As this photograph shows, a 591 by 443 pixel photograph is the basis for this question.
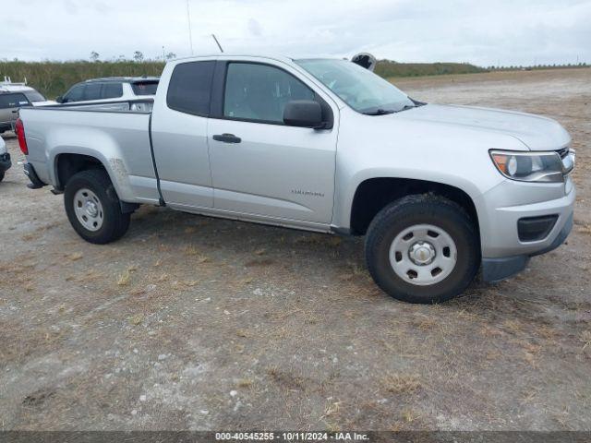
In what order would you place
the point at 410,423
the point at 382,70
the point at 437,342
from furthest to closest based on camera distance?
the point at 382,70 → the point at 437,342 → the point at 410,423

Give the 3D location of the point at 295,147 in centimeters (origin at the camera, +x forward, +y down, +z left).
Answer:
(404, -56, 0)

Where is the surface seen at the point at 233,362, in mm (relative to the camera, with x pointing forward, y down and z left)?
(3275, 862, 381)

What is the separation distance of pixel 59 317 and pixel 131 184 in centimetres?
152

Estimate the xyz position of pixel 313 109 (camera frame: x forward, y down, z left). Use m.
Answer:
(3.79, -0.79, -0.13)

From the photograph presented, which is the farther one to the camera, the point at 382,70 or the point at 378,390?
the point at 382,70

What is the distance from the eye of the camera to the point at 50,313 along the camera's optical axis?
4035 millimetres

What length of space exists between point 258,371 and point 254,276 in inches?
58.0

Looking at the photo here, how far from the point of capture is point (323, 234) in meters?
5.50

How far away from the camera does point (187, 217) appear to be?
21.1 feet

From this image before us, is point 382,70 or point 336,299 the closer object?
point 336,299

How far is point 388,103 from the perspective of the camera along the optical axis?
14.5ft

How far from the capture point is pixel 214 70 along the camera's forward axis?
4559 millimetres

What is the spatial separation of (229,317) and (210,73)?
6.89 feet

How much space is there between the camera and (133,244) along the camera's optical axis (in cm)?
554

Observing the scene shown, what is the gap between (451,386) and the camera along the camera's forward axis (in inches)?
117

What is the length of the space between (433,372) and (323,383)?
2.12 feet

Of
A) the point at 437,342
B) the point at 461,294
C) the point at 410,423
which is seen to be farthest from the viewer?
the point at 461,294

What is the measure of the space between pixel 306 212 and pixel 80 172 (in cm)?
263

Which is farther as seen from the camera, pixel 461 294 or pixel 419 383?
pixel 461 294

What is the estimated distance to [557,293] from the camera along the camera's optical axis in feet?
13.3

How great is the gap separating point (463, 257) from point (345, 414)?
1496 mm

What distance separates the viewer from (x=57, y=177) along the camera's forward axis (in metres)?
5.51
